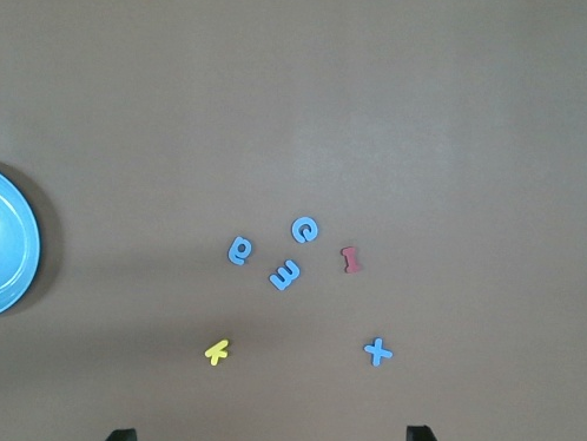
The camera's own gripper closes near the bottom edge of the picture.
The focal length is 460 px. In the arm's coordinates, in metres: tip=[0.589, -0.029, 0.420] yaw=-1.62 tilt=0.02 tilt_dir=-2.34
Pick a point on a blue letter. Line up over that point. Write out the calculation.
Blue letter: pixel (283, 278)
Spot straight below the gripper: (287, 274)
Offset right in the image ≈ -0.005 m
Offset up in the image ≈ -0.006 m
Image right, in the arm's axes = (cos(yaw), sin(yaw)) = (cos(-1.62), sin(-1.62)) = (-0.049, -0.999)
Image up, in the arm's axes = (-sin(yaw), cos(yaw)) = (0.999, -0.049)
Move = offset right · image right + offset up · image up = -0.005 · (-0.049, -0.999) + (-0.006) · (0.999, -0.049) = (-0.006, 0.005) m
Goal = tip + move = (0.589, -0.029) + (-0.006, 0.005) = (0.583, -0.024) m
Distance to move = √((-0.006)² + 0.005²) = 0.008 m
Already lined up (within 0.02 m)? 0.008 < 0.02, so yes
